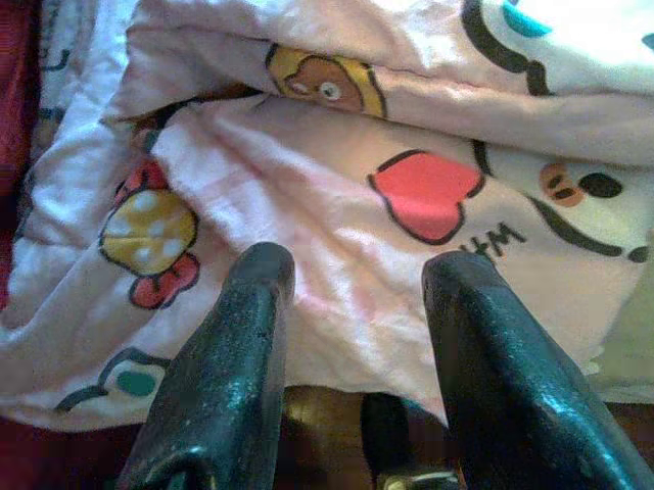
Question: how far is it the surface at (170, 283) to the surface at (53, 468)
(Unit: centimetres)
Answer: 29.0

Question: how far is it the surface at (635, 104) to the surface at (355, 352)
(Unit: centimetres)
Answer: 19.8

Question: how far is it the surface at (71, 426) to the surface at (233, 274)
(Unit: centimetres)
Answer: 33.3

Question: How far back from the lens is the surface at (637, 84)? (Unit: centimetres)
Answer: 19.0

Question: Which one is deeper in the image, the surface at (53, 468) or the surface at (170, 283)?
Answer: surface at (53, 468)

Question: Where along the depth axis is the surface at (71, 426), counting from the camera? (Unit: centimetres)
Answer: 32.3

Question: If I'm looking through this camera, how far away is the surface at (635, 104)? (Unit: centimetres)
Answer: 20.1

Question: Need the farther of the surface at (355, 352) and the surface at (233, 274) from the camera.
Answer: surface at (355, 352)

